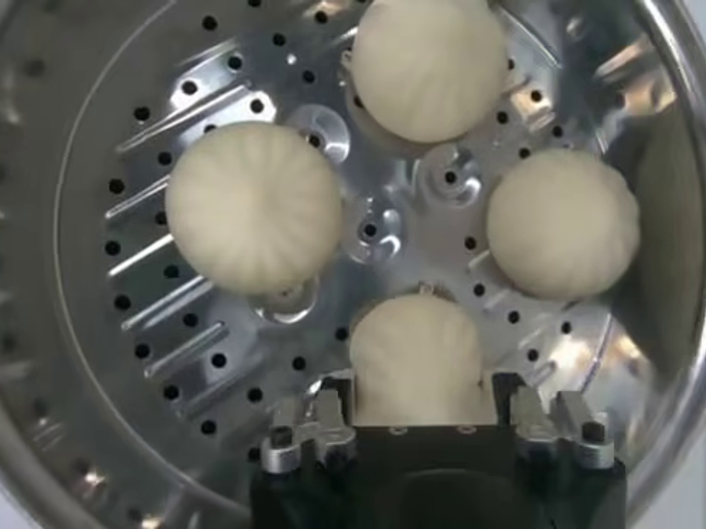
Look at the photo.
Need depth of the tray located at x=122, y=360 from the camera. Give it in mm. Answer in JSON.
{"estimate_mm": 221}
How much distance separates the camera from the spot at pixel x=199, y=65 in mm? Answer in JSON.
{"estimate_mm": 239}
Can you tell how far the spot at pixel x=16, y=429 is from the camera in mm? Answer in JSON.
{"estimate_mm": 154}
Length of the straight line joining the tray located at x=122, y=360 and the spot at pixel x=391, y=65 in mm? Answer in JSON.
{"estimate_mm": 178}
